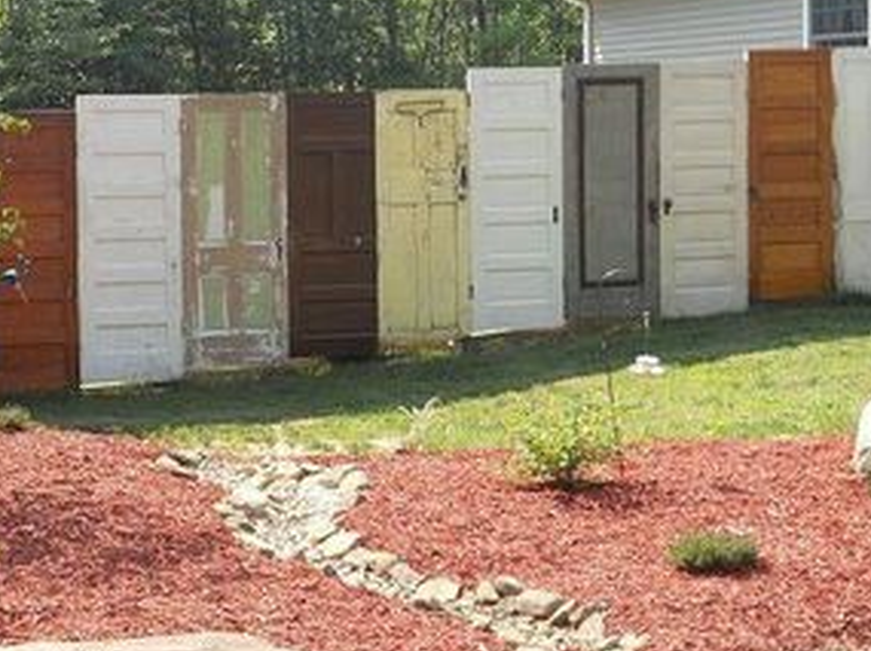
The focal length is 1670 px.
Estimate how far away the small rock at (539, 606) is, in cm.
673.4
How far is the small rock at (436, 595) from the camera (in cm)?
693.0
